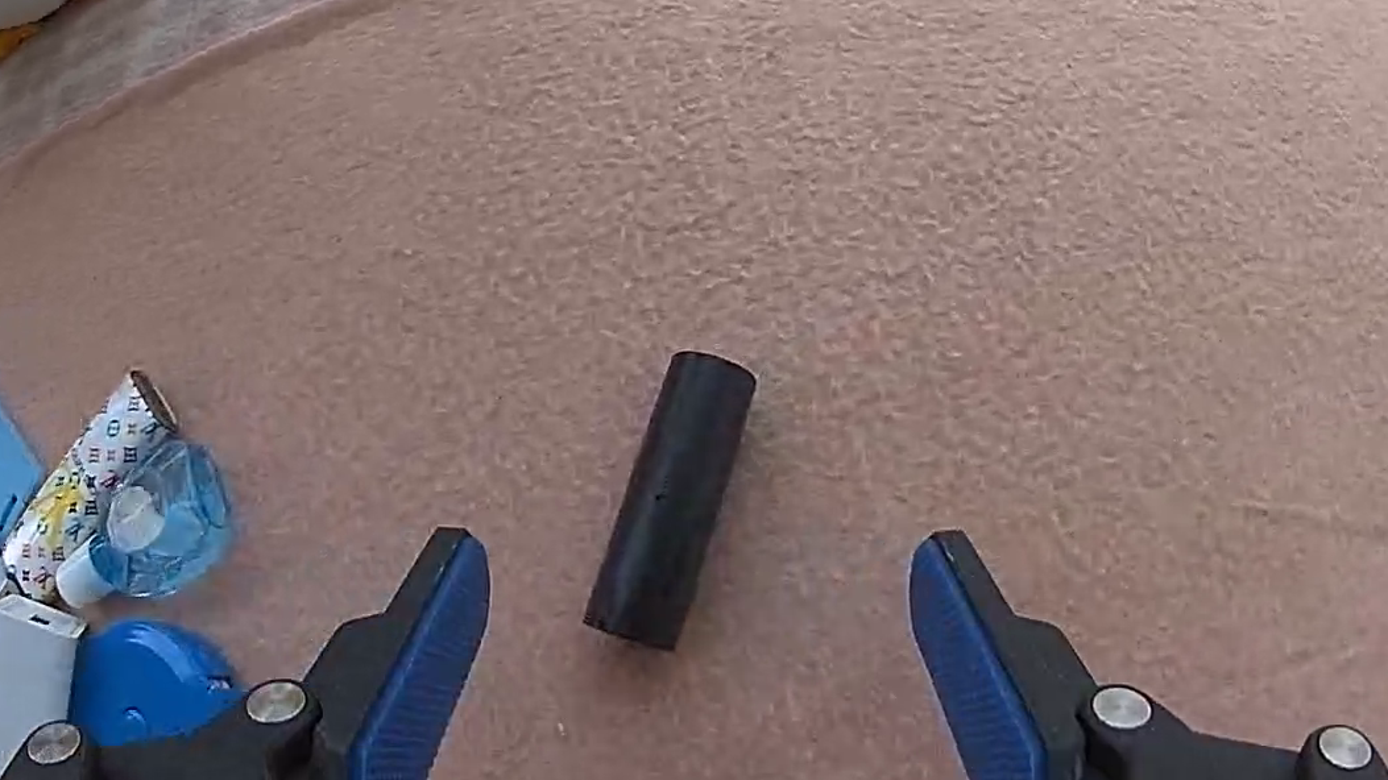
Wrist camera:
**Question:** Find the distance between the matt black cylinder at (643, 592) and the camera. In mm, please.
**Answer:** 128 millimeters, roughly.

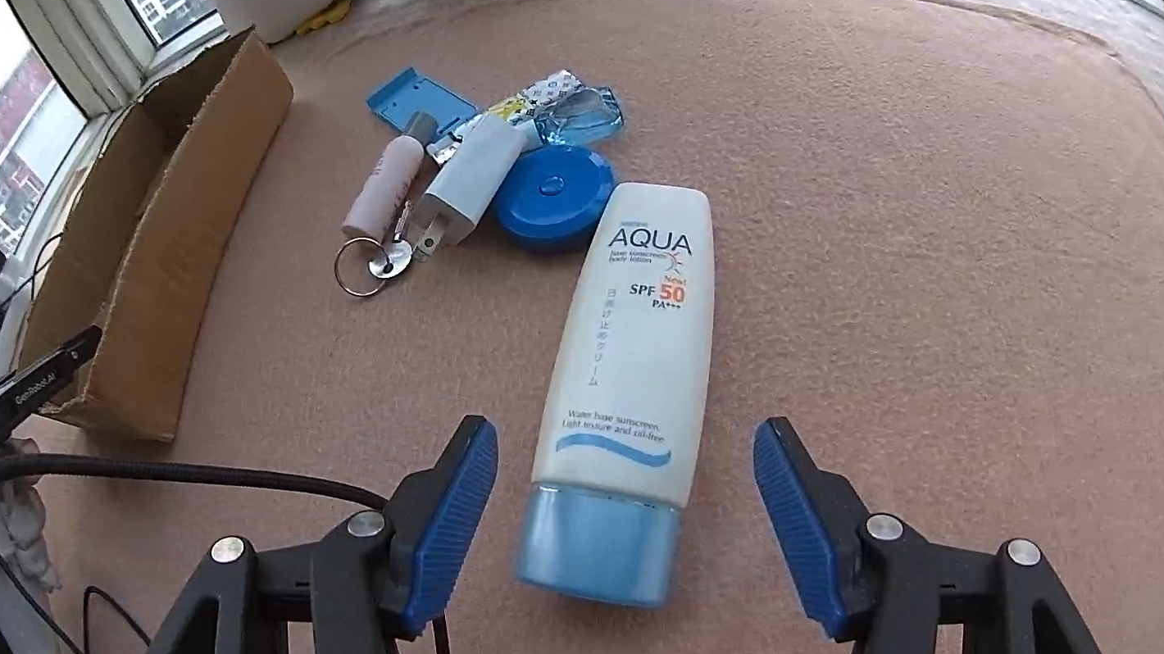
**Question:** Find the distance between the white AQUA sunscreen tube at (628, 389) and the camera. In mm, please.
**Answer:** 134 millimeters, roughly.

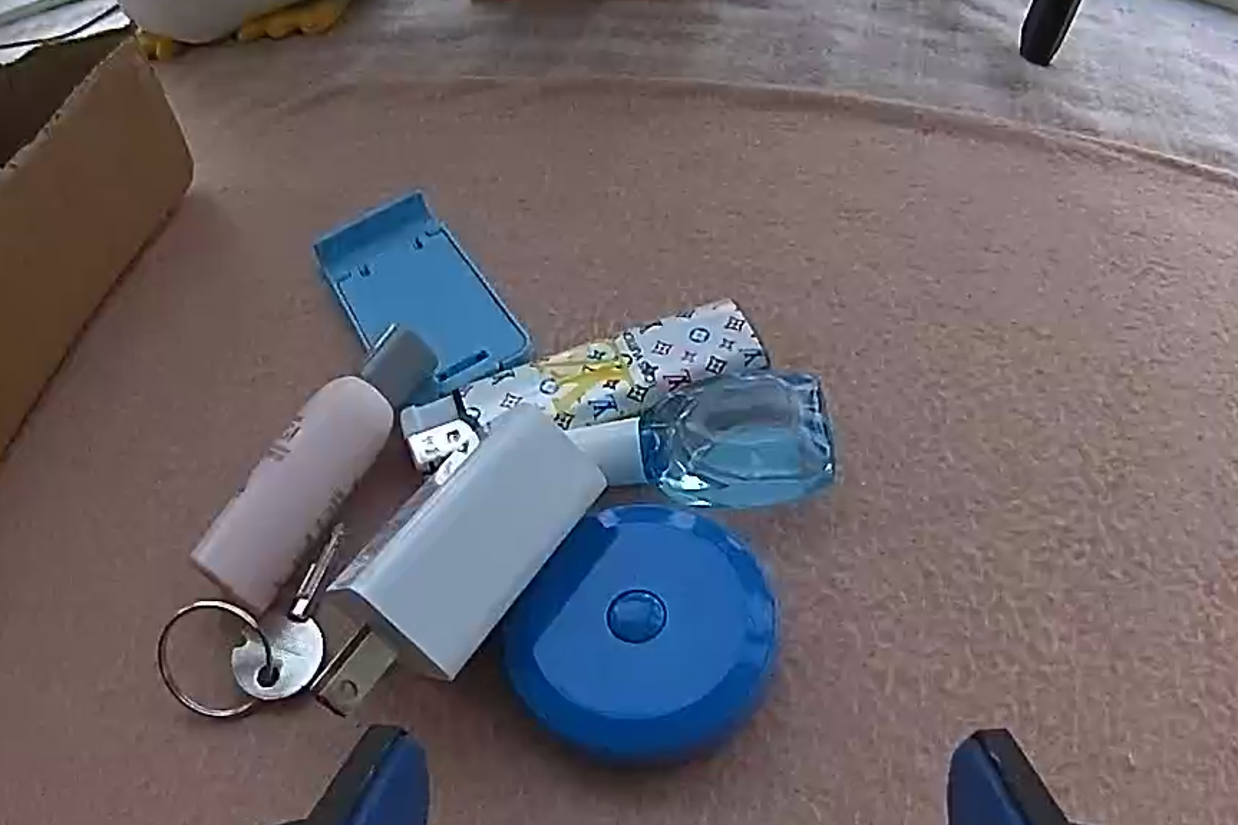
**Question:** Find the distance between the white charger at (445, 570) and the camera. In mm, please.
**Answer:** 141 millimeters, roughly.

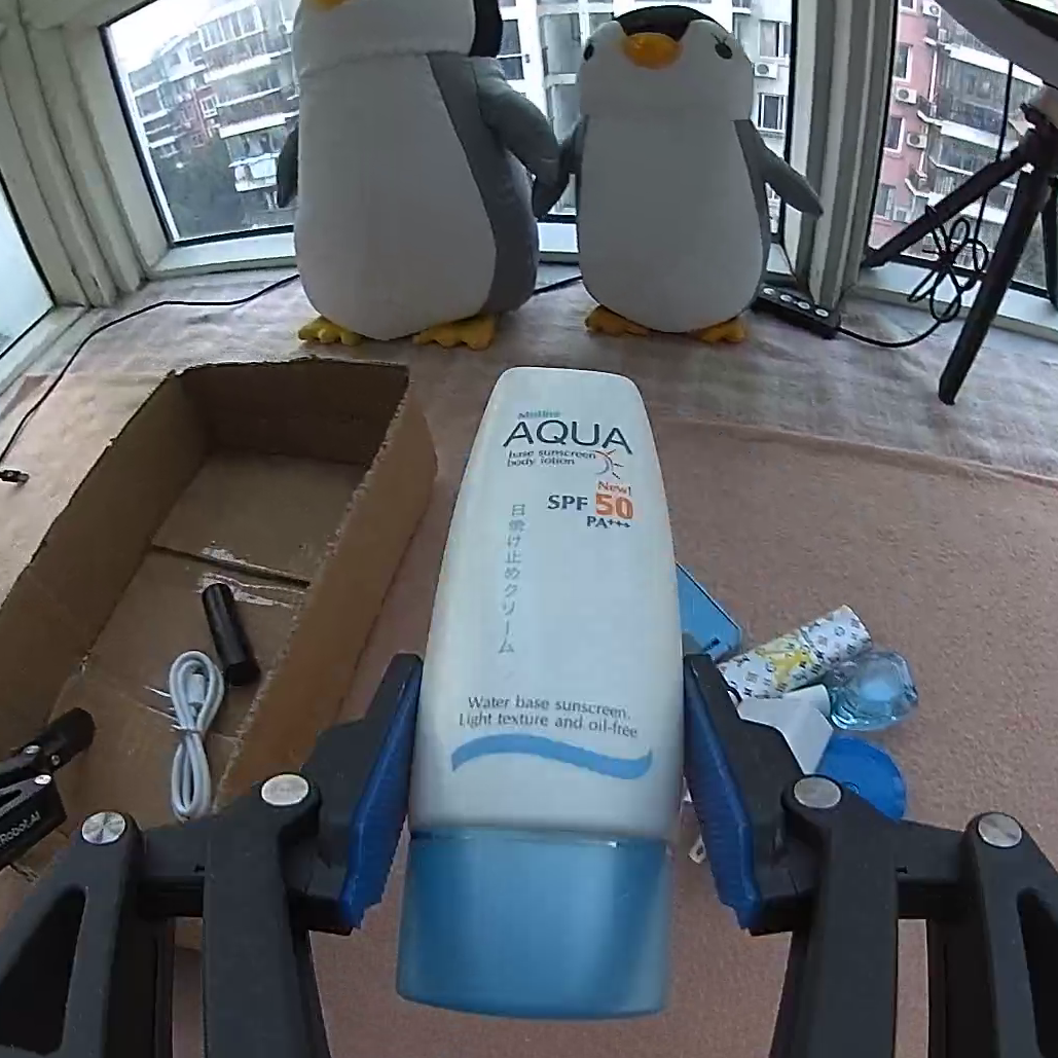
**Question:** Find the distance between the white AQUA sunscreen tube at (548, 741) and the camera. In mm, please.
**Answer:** 88 millimeters, roughly.

